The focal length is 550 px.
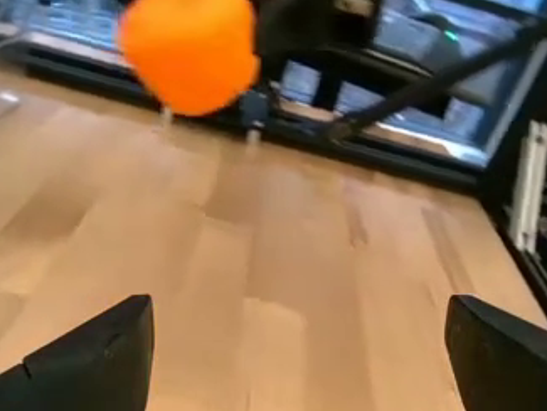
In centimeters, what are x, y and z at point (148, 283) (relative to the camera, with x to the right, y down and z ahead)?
(-9.3, 5.9, 39.9)

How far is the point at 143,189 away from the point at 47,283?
165 mm

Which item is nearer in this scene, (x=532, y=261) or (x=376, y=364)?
(x=376, y=364)

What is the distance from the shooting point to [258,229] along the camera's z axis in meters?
0.513

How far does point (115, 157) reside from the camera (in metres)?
0.548

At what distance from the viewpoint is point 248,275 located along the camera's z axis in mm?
447

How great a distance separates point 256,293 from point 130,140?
0.257 meters

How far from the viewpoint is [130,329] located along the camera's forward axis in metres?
0.087

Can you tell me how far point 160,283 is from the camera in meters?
0.404

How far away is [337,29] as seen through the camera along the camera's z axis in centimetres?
36.9

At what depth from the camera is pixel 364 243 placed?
0.557 meters

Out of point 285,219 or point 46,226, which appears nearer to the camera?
point 46,226

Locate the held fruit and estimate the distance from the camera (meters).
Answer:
[191, 37], 0.269 meters

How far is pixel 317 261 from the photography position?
1.634ft

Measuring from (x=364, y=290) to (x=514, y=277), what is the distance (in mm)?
210

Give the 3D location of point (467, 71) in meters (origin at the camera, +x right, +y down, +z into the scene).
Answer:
(0.229, -0.159, 0.665)

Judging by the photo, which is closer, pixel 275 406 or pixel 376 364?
pixel 275 406

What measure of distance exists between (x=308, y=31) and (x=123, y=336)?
0.286m
